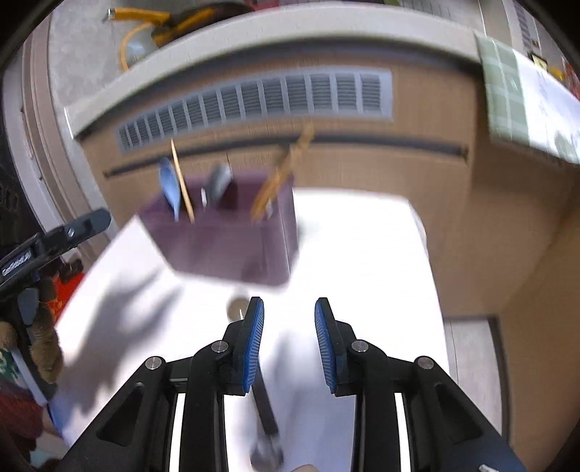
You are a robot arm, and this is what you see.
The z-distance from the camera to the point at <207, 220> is 7.7 inches.
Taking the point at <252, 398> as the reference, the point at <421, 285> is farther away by 2.4 inches.
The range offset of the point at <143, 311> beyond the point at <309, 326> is 1.3 inches.
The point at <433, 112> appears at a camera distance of 9.6 inches.
